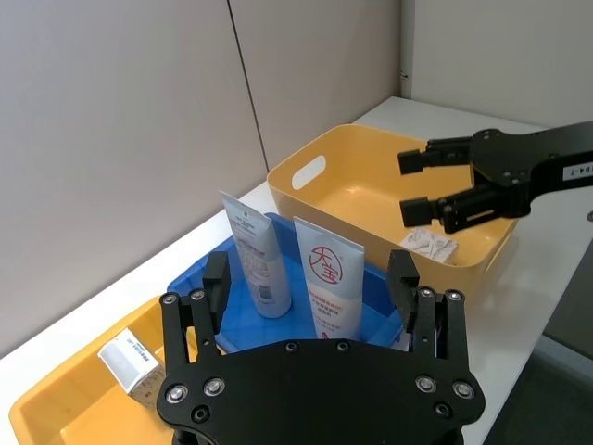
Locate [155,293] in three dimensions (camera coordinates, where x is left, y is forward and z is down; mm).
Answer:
(201, 519, 101)

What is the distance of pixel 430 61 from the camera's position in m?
0.853

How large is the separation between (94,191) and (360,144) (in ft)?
1.322

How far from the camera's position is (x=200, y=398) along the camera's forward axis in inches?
4.13

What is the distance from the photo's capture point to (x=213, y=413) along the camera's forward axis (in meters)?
0.101

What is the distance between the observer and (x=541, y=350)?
1135mm

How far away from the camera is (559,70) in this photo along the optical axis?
27.32 inches

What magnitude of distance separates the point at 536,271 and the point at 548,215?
0.132 metres

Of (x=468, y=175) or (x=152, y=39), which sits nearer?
(x=152, y=39)

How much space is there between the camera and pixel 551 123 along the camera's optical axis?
2.484 ft

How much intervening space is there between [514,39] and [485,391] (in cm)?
67.6

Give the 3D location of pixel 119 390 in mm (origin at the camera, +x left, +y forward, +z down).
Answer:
(198, 406, 189)

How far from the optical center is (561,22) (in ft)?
2.132

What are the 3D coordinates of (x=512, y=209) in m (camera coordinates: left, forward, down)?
(-0.133, 0.221, -0.008)

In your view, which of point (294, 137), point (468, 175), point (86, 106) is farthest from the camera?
point (294, 137)

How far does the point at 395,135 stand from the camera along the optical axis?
0.557 metres

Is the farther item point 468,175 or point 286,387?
point 468,175

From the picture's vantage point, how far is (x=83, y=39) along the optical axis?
376mm

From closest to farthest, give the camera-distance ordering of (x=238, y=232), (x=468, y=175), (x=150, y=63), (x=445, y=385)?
1. (x=445, y=385)
2. (x=238, y=232)
3. (x=150, y=63)
4. (x=468, y=175)

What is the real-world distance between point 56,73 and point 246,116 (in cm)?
28.9

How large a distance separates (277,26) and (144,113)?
0.852 feet

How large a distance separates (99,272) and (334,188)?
0.397 metres

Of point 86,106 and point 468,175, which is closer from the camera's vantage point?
point 86,106
